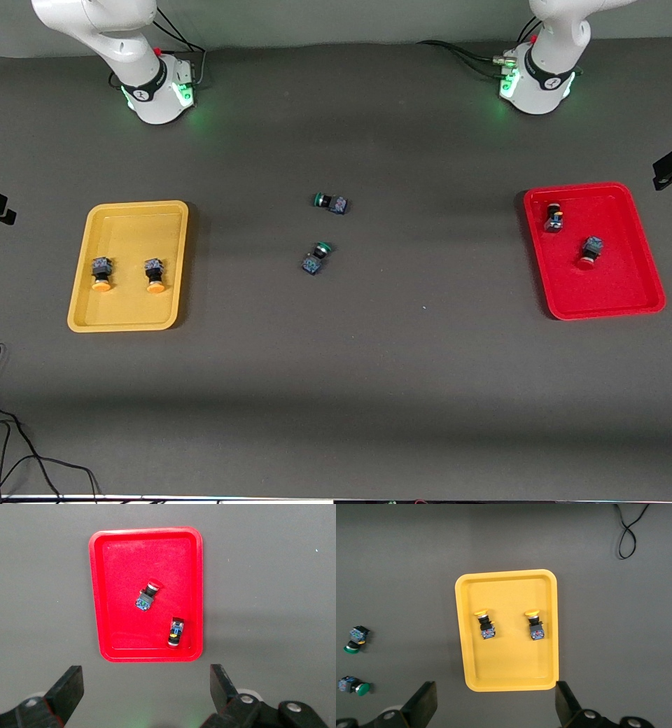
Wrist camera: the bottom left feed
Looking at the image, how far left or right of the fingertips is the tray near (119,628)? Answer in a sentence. The left/right displacement of the tray near (119,628) relative to the tool tip is 10 cm left.
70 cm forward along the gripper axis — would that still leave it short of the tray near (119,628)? no
